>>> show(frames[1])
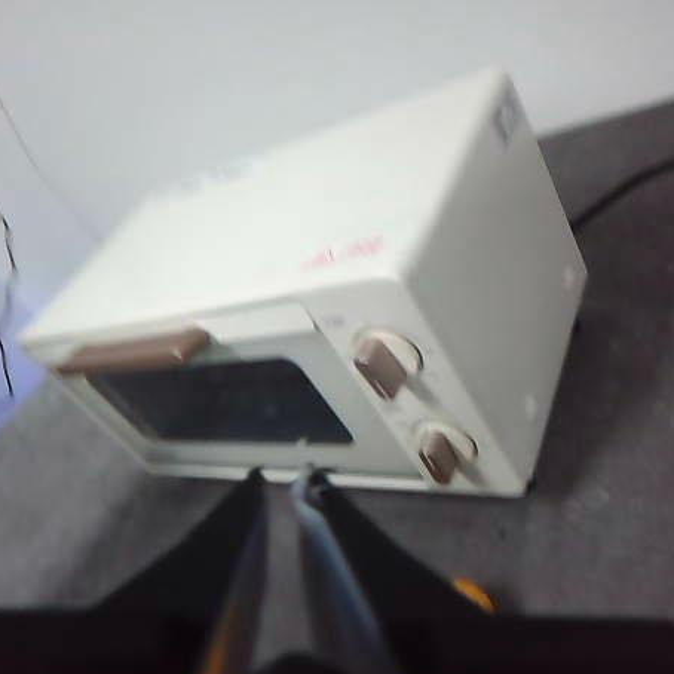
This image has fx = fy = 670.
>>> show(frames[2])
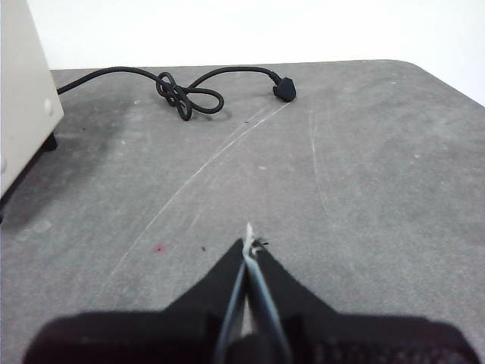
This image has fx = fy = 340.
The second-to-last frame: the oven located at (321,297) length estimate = 40 centimetres.
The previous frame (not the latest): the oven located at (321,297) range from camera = 34 centimetres.
